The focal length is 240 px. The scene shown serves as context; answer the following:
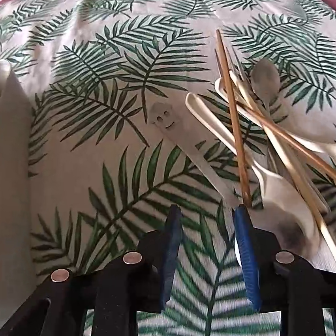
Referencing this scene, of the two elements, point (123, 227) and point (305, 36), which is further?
point (305, 36)

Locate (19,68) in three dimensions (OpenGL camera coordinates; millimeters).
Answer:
(-187, 113, -237)

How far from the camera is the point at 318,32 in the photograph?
272 millimetres

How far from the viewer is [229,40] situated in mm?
246

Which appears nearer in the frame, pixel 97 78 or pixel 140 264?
pixel 140 264

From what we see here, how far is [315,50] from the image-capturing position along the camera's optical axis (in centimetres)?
24.4

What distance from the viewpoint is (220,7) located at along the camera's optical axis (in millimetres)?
294

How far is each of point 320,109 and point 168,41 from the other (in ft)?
0.585

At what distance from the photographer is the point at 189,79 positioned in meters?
0.213

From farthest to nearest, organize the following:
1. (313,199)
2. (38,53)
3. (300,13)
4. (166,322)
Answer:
(300,13), (38,53), (313,199), (166,322)

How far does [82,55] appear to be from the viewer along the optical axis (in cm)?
23.7

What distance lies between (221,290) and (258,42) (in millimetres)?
262

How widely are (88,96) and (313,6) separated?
44.6cm

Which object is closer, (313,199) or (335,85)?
(313,199)

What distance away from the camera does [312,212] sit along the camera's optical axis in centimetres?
13.6

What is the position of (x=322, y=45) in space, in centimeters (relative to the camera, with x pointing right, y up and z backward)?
(20.7, 16.9, -25.3)

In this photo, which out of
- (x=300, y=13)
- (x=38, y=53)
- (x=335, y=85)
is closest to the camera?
(x=335, y=85)

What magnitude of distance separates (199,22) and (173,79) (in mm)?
121

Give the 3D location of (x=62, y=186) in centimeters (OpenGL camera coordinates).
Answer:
(-7.7, -1.4, -16.5)

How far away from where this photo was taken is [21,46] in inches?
10.37

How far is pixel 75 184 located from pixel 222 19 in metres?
0.269

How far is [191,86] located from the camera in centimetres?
20.8
